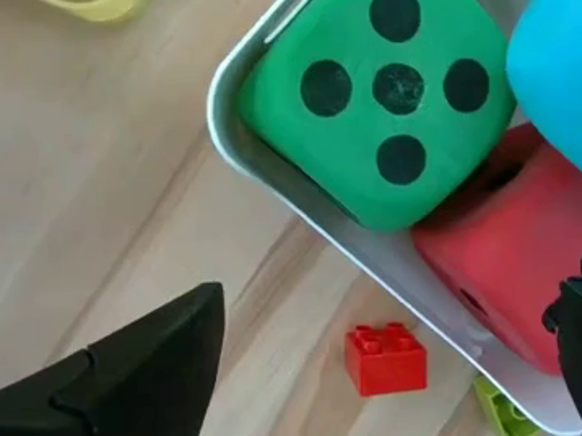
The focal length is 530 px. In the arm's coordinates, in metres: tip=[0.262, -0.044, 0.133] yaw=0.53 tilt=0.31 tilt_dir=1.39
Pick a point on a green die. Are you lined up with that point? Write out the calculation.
Green die: pixel (382, 87)
Where the gripper would land: (316, 232)
Gap right in the image ~ 0.018 m
Gap up in the image ~ 0.051 m
Image right, in the arm's axes = (cos(yaw), sin(yaw)) = (cos(0.53), sin(0.53)) = (0.863, 0.506)
Image up, in the arm's axes = (-sin(yaw), cos(yaw)) = (-0.506, 0.863)
Move = gap right * image right + gap up * image up = 0.018 * (0.863, 0.506) + 0.051 * (-0.506, 0.863) = (-0.010, 0.053) m
Goal = tip + move = (0.262, -0.044) + (-0.010, 0.053) = (0.252, 0.009) m
Length of the move = sqrt((-0.010)**2 + 0.053**2) = 0.054 m
Lined up (within 0.02 m)? 0.054 >= 0.02, so no
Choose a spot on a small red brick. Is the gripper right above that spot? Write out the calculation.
Small red brick: pixel (386, 358)
Where the gripper would land: (316, 232)
Gap right in the image ~ 0.035 m
Gap up in the image ~ -0.062 m
Image right, in the arm's axes = (cos(yaw), sin(yaw)) = (cos(0.53), sin(0.53)) = (0.863, 0.506)
Image up, in the arm's axes = (-sin(yaw), cos(yaw)) = (-0.506, 0.863)
Move = gap right * image right + gap up * image up = 0.035 * (0.863, 0.506) + (-0.062) * (-0.506, 0.863) = (0.062, -0.036) m
Goal = tip + move = (0.262, -0.044) + (0.062, -0.036) = (0.324, -0.080) m
Length of the move = sqrt(0.062**2 + (-0.036)**2) = 0.072 m
Lined up (within 0.02 m)? 0.072 >= 0.02, so no
